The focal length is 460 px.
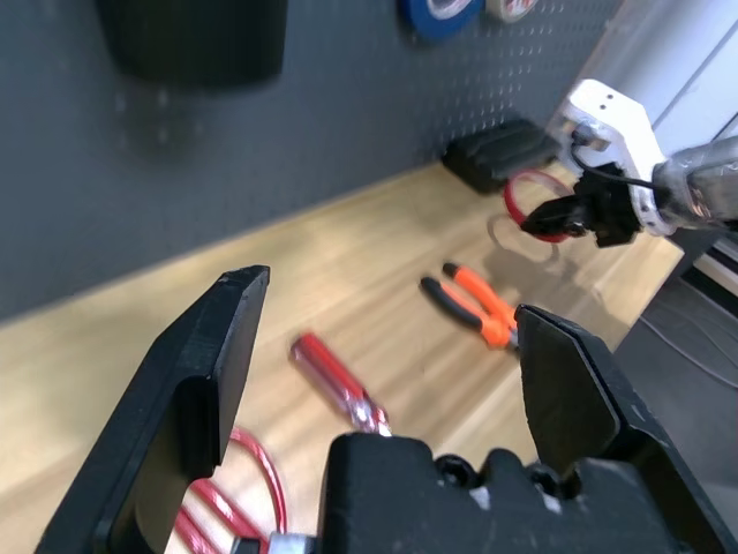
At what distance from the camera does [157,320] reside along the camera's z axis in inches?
13.43

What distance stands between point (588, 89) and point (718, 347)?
1307 millimetres

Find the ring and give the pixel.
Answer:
(529,188)

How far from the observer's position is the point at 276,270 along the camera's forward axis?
40.0 centimetres

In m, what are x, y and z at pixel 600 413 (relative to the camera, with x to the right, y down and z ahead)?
(0.045, 0.026, 0.087)

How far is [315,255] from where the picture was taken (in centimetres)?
42.2

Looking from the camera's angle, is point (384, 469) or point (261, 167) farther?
point (261, 167)

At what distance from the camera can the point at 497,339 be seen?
0.368 m

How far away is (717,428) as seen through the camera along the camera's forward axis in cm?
109.8

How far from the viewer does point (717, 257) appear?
1.544m

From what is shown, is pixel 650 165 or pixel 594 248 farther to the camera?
pixel 594 248

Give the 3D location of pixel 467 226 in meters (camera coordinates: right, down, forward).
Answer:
(0.110, -0.058, 0.488)

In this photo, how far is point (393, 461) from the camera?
62 mm

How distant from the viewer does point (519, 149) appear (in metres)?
0.583

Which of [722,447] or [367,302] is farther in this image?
[722,447]

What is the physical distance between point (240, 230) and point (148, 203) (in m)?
0.090

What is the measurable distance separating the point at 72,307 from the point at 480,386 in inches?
12.06

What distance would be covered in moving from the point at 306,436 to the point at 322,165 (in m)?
0.230
